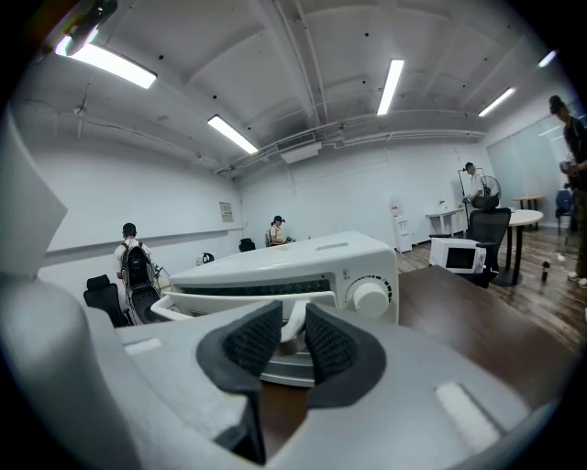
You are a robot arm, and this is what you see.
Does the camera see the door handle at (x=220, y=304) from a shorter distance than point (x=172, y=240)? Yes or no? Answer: Yes.
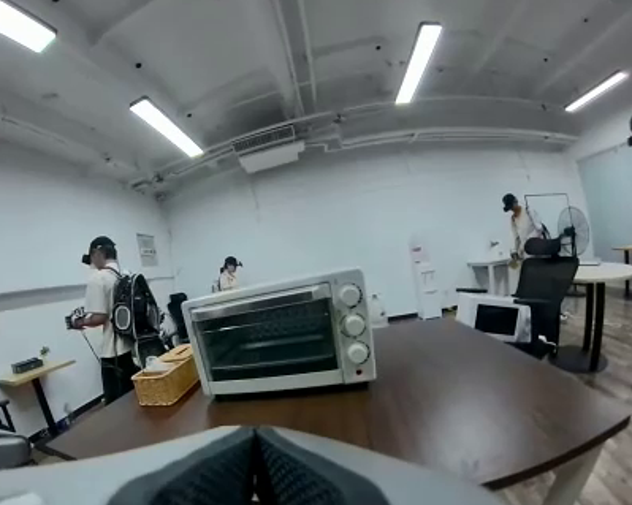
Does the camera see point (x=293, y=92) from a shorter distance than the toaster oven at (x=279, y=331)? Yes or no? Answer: No.
